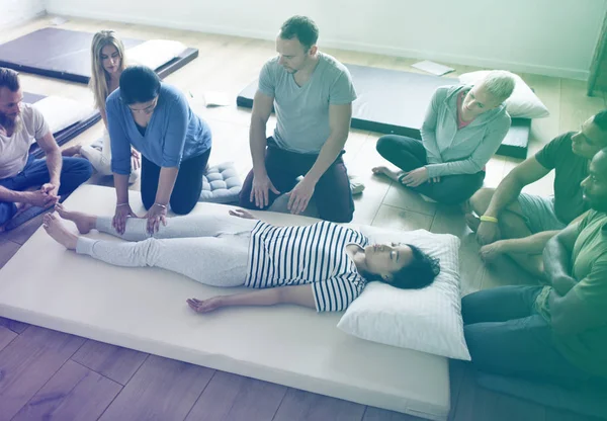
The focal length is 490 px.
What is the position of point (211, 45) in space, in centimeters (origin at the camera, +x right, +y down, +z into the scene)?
(-89, -161, 473)

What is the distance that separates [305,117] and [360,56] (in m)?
2.45

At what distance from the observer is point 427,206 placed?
271 cm

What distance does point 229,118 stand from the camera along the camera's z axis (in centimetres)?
346

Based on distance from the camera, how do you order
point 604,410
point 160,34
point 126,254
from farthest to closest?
point 160,34, point 126,254, point 604,410

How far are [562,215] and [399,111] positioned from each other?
1.49 m

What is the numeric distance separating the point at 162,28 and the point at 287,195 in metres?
3.32

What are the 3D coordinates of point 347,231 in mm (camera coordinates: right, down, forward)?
(183, 86, 2025)

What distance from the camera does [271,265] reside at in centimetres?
191

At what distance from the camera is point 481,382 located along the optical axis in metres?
1.77

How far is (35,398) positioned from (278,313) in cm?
89

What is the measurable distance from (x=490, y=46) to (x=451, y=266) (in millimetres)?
3013

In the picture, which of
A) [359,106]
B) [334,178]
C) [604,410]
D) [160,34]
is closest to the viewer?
[604,410]

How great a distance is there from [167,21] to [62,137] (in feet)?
8.22

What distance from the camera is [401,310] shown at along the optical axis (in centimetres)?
170

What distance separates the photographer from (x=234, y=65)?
434 cm

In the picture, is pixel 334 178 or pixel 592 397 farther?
pixel 334 178

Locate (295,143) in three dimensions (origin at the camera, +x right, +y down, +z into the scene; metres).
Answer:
(-0.04, -0.34, 2.48)

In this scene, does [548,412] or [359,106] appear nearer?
[548,412]

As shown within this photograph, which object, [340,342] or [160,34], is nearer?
[340,342]

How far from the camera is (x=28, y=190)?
2.46 meters

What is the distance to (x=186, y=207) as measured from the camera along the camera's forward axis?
2.33m

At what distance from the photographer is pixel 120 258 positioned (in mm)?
2006
